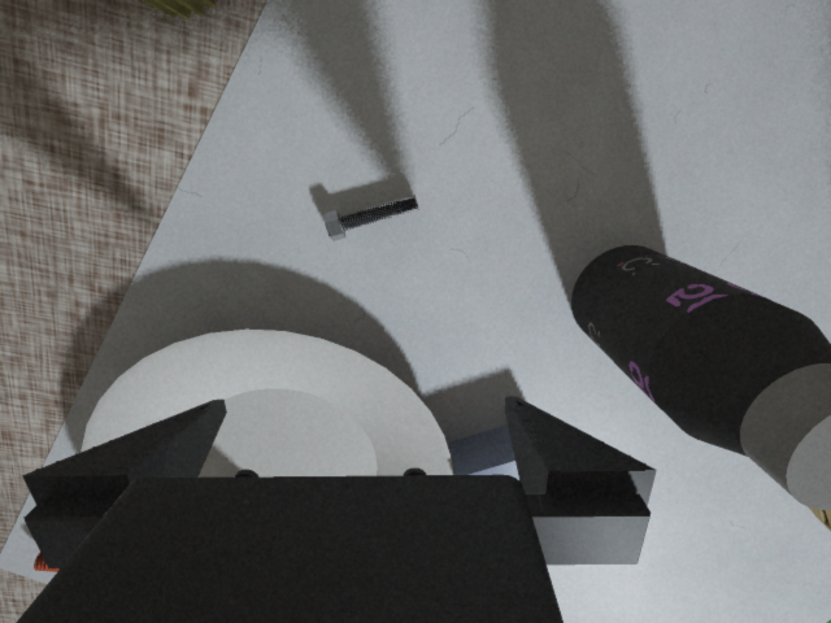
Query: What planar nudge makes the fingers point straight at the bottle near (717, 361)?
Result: 9.2 centimetres to the right, 2.9 centimetres up.
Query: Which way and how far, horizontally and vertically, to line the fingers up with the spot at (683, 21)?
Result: 10.7 centimetres to the right, 11.6 centimetres up.
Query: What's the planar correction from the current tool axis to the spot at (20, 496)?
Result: 17.2 centimetres to the left, 7.8 centimetres down.
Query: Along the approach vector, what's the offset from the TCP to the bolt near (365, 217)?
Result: 4.0 centimetres.
